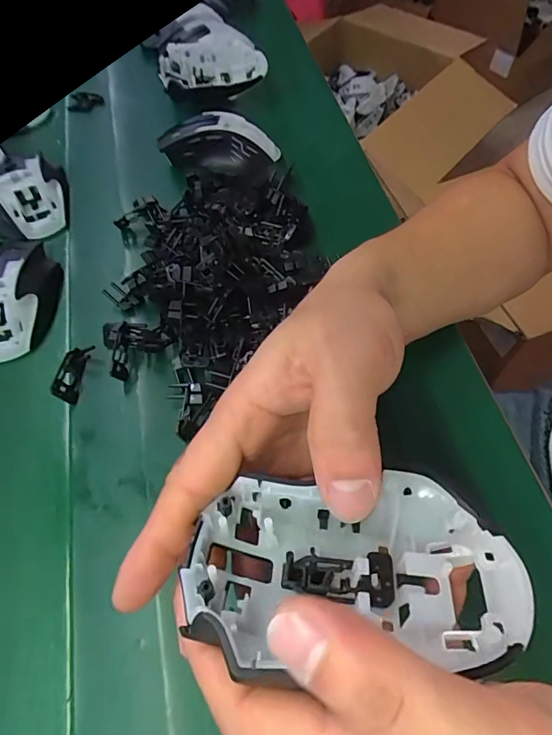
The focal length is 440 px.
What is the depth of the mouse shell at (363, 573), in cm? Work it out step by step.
Edges: (180, 588), (529, 573)
Actual size ≈ 13.0 cm
Size in the image = √((529 − 180)² + (588 − 573)²) = 349 px
Distance from the camera = focal length × actual size ÷ size in the image = 440 × 13.0 ÷ 349 = 16.4 cm
